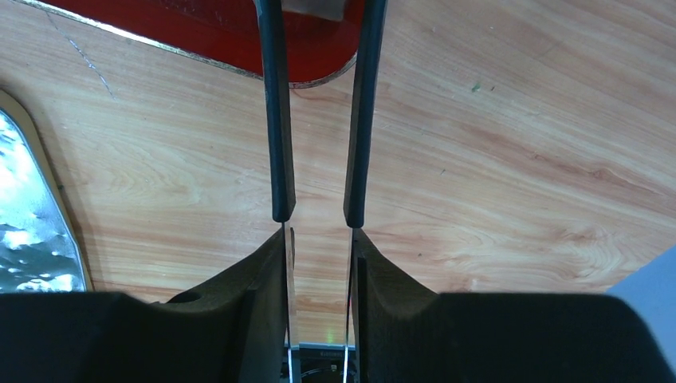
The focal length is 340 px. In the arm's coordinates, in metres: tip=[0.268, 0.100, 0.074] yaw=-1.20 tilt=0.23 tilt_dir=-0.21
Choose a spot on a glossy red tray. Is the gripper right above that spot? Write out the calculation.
Glossy red tray: at (205, 29)
Where the gripper would land: (312, 160)
Offset right in the image ≈ -0.040 m
Offset up in the image ≈ 0.073 m
Image right, in the arm's axes = (cos(yaw), sin(yaw)) = (cos(-1.20), sin(-1.20)) = (0.362, -0.932)
Image up, in the arm's axes = (-sin(yaw), cos(yaw)) = (0.932, 0.362)
Move = offset right * image right + offset up * image up = -0.040 * (0.362, -0.932) + 0.073 * (0.932, 0.362) = (0.054, 0.064) m
Target = tip + move = (0.268, 0.100) + (0.054, 0.064) = (0.322, 0.164) m
Length of the move = sqrt(0.054^2 + 0.064^2) = 0.084 m
Lined up (within 0.02 m)? 0.084 >= 0.02, so no
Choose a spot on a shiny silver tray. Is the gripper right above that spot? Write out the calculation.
Shiny silver tray: at (41, 257)
Where the gripper would land: (312, 160)
Offset right in the image ≈ -0.176 m
Offset up in the image ≈ -0.060 m
Image right, in the arm's axes = (cos(yaw), sin(yaw)) = (cos(-1.20), sin(-1.20)) = (0.362, -0.932)
Image up, in the arm's axes = (-sin(yaw), cos(yaw)) = (0.932, 0.362)
Move = offset right * image right + offset up * image up = -0.176 * (0.362, -0.932) + (-0.060) * (0.932, 0.362) = (-0.120, 0.142) m
Target = tip + move = (0.268, 0.100) + (-0.120, 0.142) = (0.148, 0.242) m
Length of the move = sqrt((-0.120)^2 + 0.142^2) = 0.186 m
Lined up (within 0.02 m)? 0.186 >= 0.02, so no
